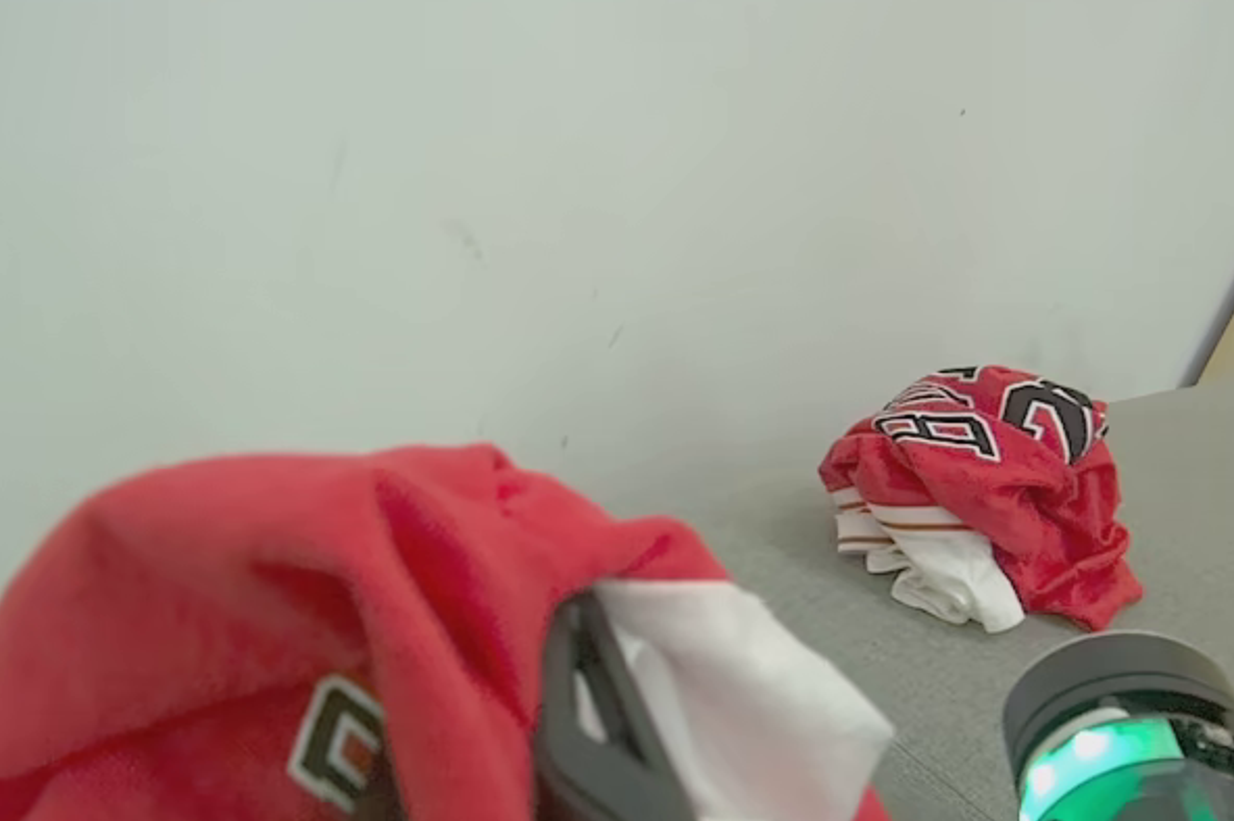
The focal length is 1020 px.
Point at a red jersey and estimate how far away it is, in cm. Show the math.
Location: (1001, 478)
Edges: (836, 533), (1117, 481)
Apparent size = √((1117 − 836)² + (533 − 481)²) = 286 px
Real size ≈ 15.1 cm
Distance = focal length × real size ÷ apparent size = 1020 × 15.1 ÷ 286 = 53.9 cm
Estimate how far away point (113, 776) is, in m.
0.091
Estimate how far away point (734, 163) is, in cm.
81.2
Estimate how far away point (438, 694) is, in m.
0.072
